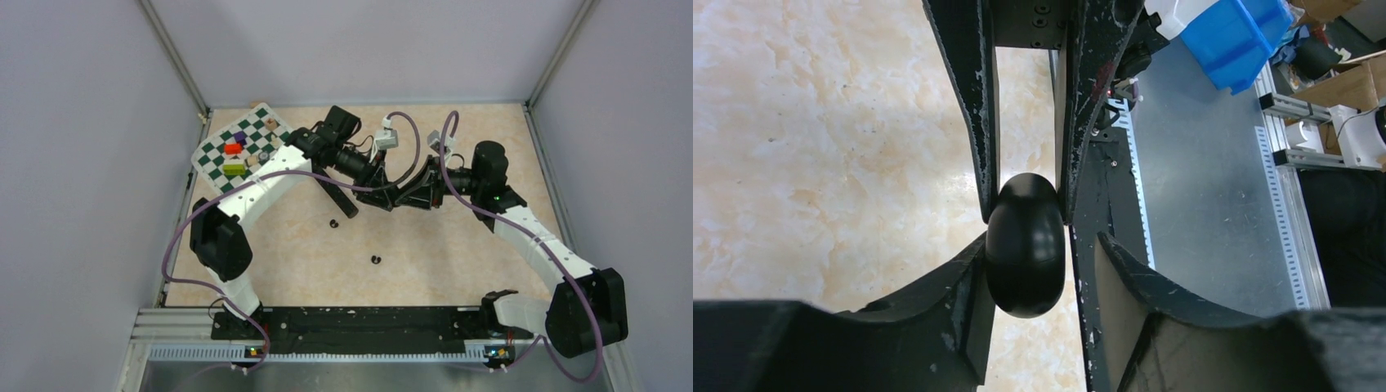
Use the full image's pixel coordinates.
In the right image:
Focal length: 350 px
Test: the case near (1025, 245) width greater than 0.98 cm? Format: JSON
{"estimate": true}
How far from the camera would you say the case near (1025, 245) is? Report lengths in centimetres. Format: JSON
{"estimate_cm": 10.2}
